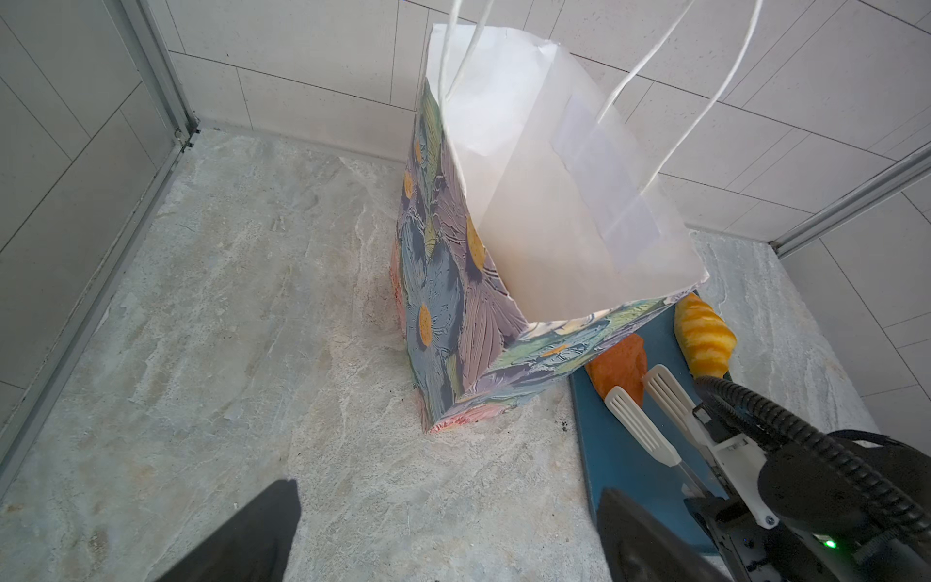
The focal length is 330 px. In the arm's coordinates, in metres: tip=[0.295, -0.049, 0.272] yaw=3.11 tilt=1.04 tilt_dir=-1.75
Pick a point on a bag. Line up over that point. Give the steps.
Bag: pixel (499, 298)
Going straight down, the gripper lands at: (379, 517)
Gap right in the picture ≈ 0.026 m
Gap up in the picture ≈ 0.074 m
Picture right, in the arm's axes = (cos(yaw), sin(yaw)) = (cos(3.11), sin(3.11)) = (-1.000, 0.032)
Picture up, in the arm's axes = (-sin(yaw), cos(yaw)) = (-0.032, -1.000)
Move = gap right · picture right + gap up · picture up = 0.026 · (-1.000, 0.032) + 0.074 · (-0.032, -1.000) = (-0.028, -0.073) m
Target = tip + move = (0.295, -0.049) + (-0.028, -0.073) = (0.267, -0.122) m
Length of the move = √((-0.028)² + (-0.073)²) = 0.078 m
Lined up before the move (within 0.02 m)? 0.078 ≥ 0.02, so no
